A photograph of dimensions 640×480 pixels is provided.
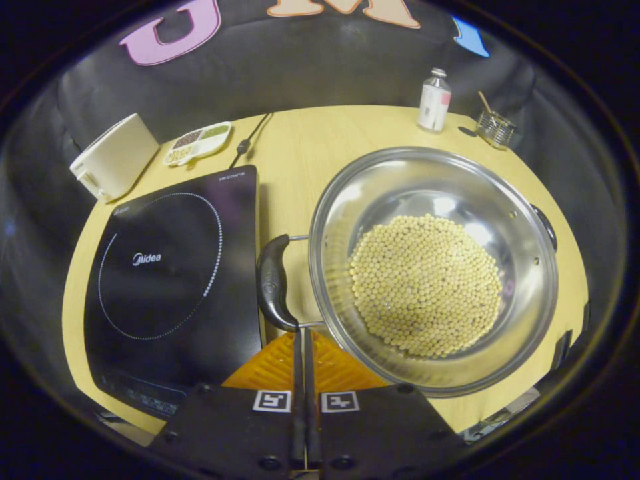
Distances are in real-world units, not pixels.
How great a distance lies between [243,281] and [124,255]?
16.7 cm

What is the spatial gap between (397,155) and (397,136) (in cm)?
23.7

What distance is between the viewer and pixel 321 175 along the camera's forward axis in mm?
314

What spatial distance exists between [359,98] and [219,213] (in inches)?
20.77

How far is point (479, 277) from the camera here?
20.9cm

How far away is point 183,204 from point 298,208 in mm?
147

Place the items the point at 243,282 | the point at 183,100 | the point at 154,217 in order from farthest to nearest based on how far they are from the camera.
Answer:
the point at 183,100 > the point at 154,217 > the point at 243,282

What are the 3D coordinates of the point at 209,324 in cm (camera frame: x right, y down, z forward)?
(-8.8, 7.7, 14.3)

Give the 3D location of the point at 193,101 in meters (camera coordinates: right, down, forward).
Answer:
(-0.303, -0.400, 0.354)

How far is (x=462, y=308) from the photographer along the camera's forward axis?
7.51 inches

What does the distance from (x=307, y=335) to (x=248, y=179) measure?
7.76 inches

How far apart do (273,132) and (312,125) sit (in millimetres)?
87

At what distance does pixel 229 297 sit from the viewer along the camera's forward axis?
157 mm

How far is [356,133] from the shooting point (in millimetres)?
385

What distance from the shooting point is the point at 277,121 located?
17.14 inches

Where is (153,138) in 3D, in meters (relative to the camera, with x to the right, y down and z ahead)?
(-0.435, -0.316, 0.378)

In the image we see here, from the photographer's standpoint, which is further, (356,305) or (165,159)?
(165,159)

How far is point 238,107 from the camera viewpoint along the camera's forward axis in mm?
427

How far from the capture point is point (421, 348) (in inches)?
6.81

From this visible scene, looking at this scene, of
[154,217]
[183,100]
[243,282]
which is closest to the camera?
[243,282]

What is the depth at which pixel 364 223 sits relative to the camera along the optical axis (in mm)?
234

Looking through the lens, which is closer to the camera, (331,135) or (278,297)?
(278,297)

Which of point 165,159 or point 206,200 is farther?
point 165,159
